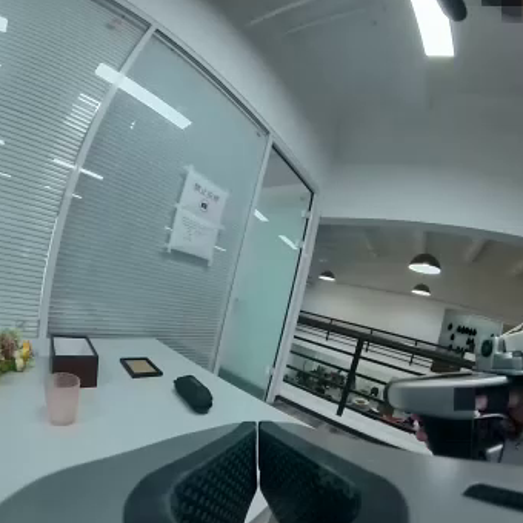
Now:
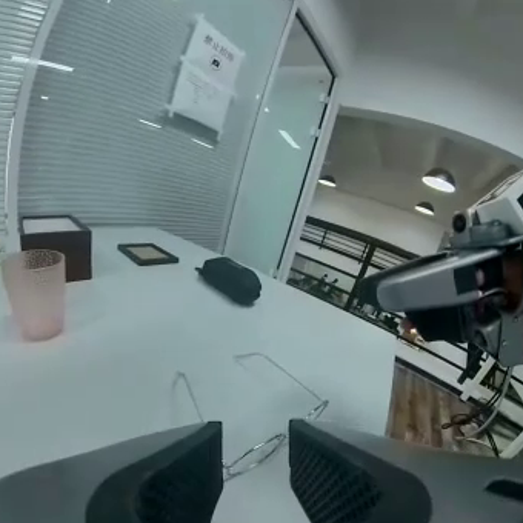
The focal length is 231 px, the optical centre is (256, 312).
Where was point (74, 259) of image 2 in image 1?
[86, 376]
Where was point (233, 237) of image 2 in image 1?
[225, 344]
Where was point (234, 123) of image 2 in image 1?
[223, 249]
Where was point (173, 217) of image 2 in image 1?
[172, 329]
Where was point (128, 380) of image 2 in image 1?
[108, 454]
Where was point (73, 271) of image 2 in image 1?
[85, 382]
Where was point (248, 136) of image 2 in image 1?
[236, 258]
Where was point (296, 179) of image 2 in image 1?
[284, 288]
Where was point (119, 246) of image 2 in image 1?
[120, 360]
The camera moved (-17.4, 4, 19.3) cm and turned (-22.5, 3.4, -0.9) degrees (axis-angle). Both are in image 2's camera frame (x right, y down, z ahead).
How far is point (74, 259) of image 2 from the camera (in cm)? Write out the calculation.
Same point in image 1: (86, 376)
Lens distortion: too large to triangulate
Estimated depth ≈ 35.6 cm
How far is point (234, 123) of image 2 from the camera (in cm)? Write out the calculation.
Same point in image 1: (223, 249)
Lens distortion: too large to triangulate
Estimated depth ≈ 104.1 cm
